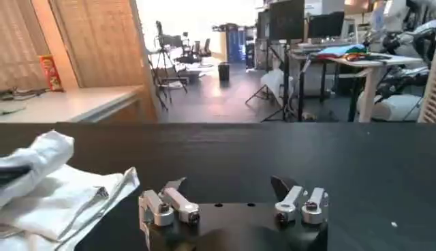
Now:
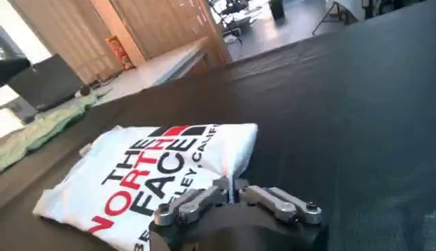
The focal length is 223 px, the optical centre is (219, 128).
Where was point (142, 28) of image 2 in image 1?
[84, 58]
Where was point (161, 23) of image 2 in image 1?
[104, 59]
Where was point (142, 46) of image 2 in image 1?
[78, 73]
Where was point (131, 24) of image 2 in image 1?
[73, 51]
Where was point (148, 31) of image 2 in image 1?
[89, 62]
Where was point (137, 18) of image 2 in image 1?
[82, 47]
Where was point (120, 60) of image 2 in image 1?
[48, 79]
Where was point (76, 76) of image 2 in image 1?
out of view
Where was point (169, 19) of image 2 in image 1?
[113, 59]
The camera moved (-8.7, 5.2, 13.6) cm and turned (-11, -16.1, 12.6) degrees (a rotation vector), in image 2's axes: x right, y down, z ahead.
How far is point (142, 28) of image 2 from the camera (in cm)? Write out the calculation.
In image 1: (84, 58)
Lens distortion: small
Without the rotation = (84, 58) rotated by (11, 16.1, -12.6) degrees = (138, 44)
Disparity in y = 44 - 28 = 16 px
Pixels from centre = 44 - 128 = -84 px
Depth = (focal length × move down - pixels from centre × move ahead) / disparity = (223 × 5.2 - (-84) × 13.6) / 16 = (1159.6 - (-1142.4)) / 16 = 2302 / 16 = 143.9 cm
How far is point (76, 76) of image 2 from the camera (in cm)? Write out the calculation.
In image 1: out of view, so can't triangulate
Depth by eye ≈ 141.8 cm
